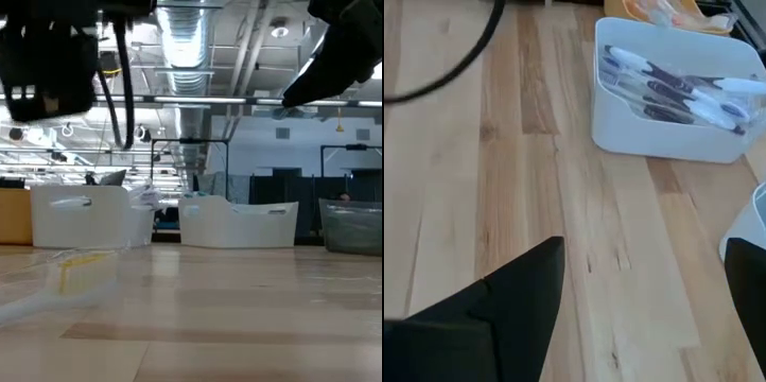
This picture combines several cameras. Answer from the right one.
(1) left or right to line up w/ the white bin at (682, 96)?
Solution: right
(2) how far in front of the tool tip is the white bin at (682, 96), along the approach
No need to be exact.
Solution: 29 cm
